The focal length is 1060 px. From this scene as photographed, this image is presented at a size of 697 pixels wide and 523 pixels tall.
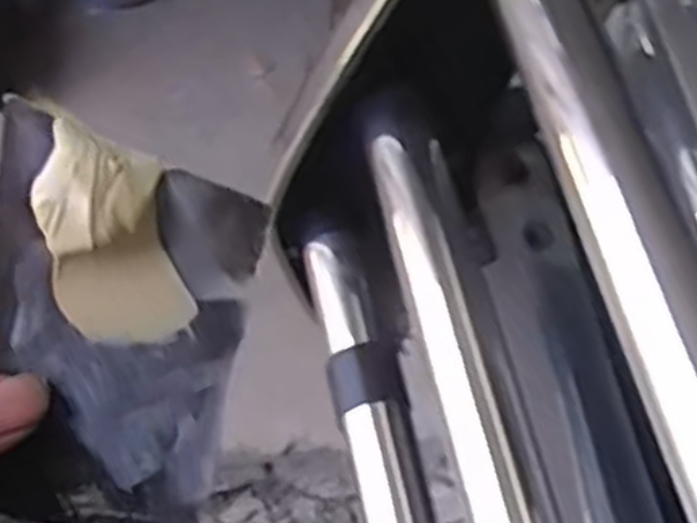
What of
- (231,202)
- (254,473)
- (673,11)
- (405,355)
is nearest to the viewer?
(231,202)

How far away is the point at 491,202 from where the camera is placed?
84.4 centimetres

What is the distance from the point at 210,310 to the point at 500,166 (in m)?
0.58

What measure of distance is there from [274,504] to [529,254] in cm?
91.1

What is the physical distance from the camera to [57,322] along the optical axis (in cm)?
30.7

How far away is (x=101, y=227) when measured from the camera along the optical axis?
0.28m

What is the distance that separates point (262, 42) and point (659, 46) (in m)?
1.22

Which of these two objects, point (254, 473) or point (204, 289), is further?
point (254, 473)

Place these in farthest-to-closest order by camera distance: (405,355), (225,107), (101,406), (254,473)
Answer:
(225,107), (254,473), (405,355), (101,406)

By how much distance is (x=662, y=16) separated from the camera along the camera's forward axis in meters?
0.67

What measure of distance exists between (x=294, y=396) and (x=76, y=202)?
45.43 inches

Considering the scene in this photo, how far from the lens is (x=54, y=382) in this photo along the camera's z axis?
31.6cm

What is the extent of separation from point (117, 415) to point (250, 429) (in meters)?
1.16

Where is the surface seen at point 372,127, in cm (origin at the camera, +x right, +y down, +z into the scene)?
(1.7, -9.1, 71.9)

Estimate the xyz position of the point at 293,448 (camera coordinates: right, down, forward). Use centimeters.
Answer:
(-8.0, 26.9, 152.9)

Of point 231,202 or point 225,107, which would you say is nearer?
point 231,202

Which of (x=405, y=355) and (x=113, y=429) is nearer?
(x=113, y=429)

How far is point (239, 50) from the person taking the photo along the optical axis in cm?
181.6

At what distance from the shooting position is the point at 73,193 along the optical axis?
28.0 centimetres

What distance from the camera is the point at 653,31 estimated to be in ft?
2.22

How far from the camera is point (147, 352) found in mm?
309

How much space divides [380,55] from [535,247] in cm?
20.1

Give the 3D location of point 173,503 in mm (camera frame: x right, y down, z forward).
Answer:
(-55, 75, 331)
